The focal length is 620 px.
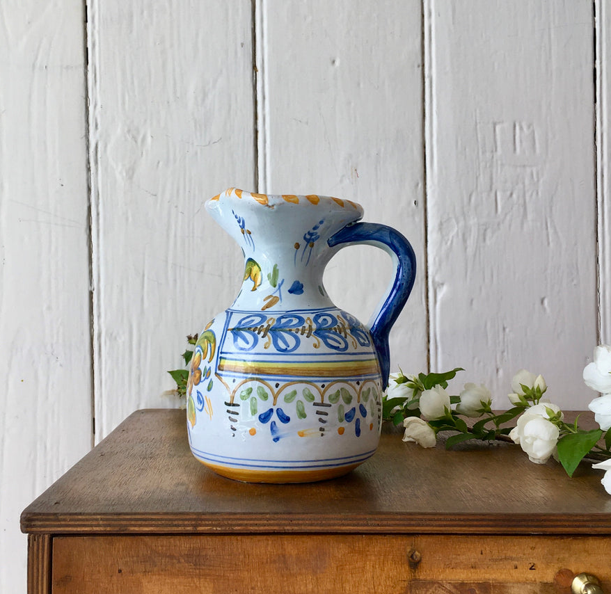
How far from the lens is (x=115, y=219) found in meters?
0.80

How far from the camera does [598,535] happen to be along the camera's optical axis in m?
0.41

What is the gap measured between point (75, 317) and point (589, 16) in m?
0.76

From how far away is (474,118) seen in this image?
0.81m

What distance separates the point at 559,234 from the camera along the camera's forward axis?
81 centimetres

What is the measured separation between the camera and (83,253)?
79 cm

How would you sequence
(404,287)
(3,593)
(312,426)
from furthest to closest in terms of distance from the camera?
(3,593)
(404,287)
(312,426)

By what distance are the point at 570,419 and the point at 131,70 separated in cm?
68

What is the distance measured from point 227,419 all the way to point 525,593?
0.75 ft

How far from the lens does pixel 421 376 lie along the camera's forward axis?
643mm

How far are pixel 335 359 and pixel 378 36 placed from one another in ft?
1.70

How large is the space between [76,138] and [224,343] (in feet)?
1.53

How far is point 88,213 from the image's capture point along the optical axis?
795mm

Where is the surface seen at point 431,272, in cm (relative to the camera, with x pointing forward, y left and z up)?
(81, -16, 3)

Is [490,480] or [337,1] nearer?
[490,480]

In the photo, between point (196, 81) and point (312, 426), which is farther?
point (196, 81)

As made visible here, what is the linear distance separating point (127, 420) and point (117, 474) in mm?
219

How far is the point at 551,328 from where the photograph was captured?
31.8 inches

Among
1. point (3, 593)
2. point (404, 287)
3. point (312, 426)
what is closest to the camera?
point (312, 426)

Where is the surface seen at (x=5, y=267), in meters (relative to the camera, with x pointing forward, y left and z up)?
(0.79, 0.38, 0.04)

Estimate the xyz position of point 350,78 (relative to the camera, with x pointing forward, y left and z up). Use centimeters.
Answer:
(81, -6, 28)

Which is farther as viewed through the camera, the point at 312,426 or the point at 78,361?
the point at 78,361

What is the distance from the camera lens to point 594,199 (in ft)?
2.66
